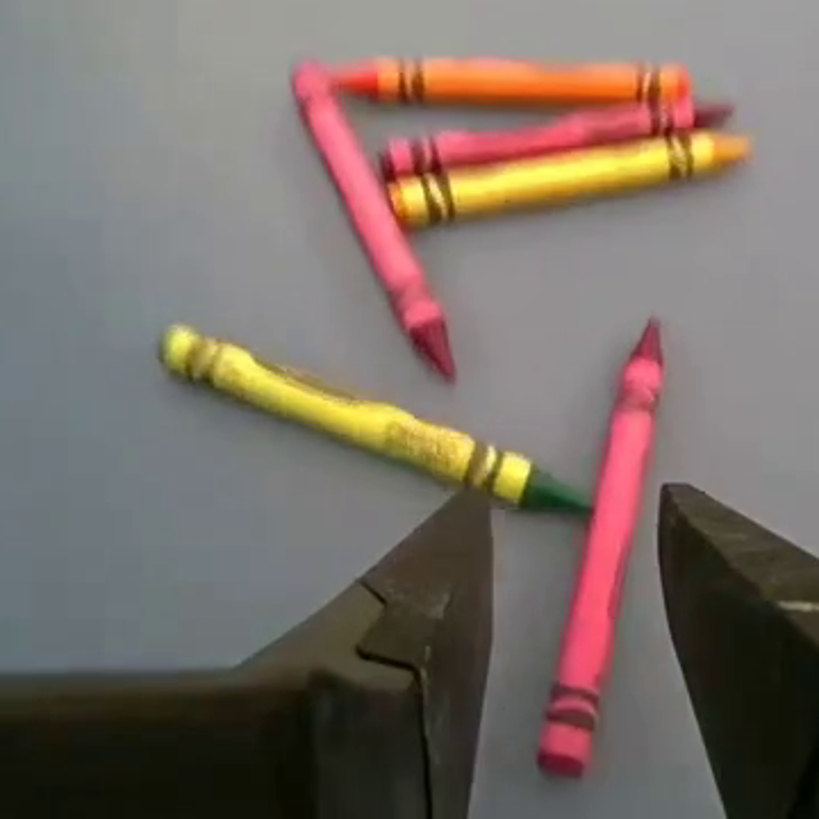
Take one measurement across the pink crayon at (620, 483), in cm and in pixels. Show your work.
Physical span ~ 9.1 cm
Edge pixels: (559, 774), (655, 322)
Apparent span = sqrt((655 - 559)**2 + (774 - 322)**2) = 462 px
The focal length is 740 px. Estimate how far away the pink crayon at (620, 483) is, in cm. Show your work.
Depth = focal length * physical span / apparent span = 740 * 9.1 / 462 = 14.6 cm
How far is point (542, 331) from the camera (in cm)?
16.4
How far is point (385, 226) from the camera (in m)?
0.164
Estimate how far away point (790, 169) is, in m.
0.190
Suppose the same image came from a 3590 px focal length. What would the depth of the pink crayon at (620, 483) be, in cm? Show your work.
Depth = focal length * physical span / apparent span = 3590 * 9.1 / 462 = 70.7 cm
